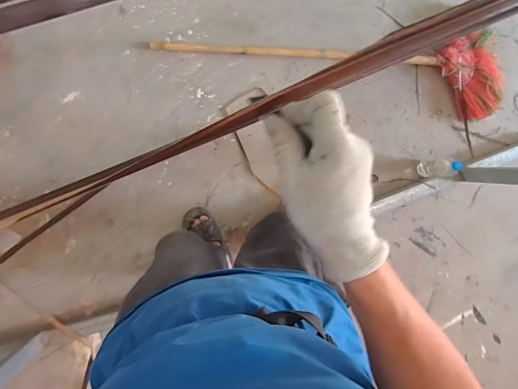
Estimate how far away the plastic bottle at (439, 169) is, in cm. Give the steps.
Endpoints: (415, 169), (464, 167)
Actual span ~ 17.4 cm
Span in the image = sqrt((464 - 415)**2 + (169 - 167)**2) = 49 px
Focal length ~ 360 px
Distance = focal length * actual span / span in the image = 360 * 17.4 / 49 = 127.8 cm
